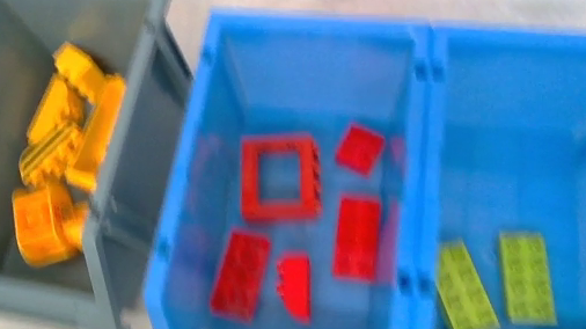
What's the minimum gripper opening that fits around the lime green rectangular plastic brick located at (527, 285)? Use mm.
Roughly 33 mm.
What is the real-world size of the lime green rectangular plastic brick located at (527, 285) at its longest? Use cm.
Roughly 6.7 cm.
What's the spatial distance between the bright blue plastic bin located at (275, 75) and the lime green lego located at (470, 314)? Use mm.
Roughly 233 mm.
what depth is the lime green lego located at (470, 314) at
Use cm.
Roughly 32.2 cm.
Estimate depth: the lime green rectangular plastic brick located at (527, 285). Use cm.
Roughly 33.2 cm.
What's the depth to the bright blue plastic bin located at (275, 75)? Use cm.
Roughly 36.7 cm.
